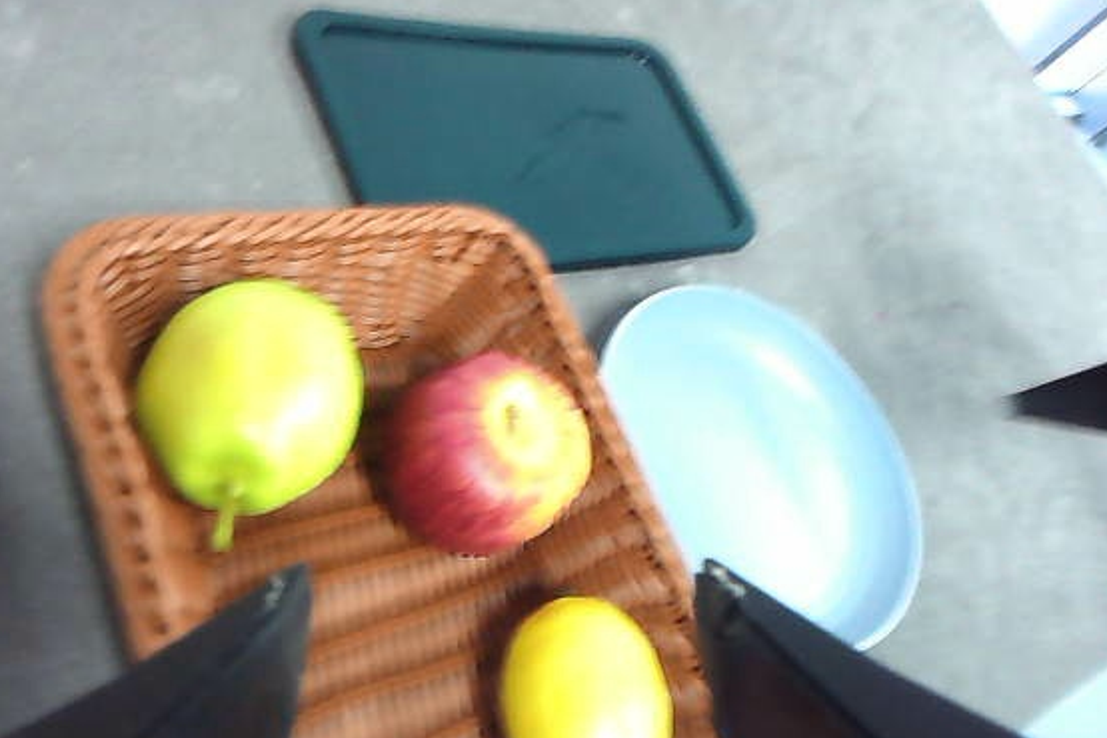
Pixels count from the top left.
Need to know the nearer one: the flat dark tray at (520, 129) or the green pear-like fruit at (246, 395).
Of the flat dark tray at (520, 129) and the green pear-like fruit at (246, 395), nearest the camera position is the green pear-like fruit.
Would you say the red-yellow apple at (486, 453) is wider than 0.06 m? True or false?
true
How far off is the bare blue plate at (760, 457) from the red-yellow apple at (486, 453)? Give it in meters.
Measured in 3D, the distance from the red-yellow apple at (486, 453) to the bare blue plate at (760, 457) is 0.229 m.
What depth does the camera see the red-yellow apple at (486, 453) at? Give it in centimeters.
The red-yellow apple at (486, 453) lies at roughly 31.2 cm from the camera.
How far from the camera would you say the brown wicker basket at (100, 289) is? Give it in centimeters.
The camera is separated from the brown wicker basket at (100, 289) by 29.5 cm.
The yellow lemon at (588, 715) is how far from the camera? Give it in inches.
The estimated depth of the yellow lemon at (588, 715) from the camera is 11.8 in.
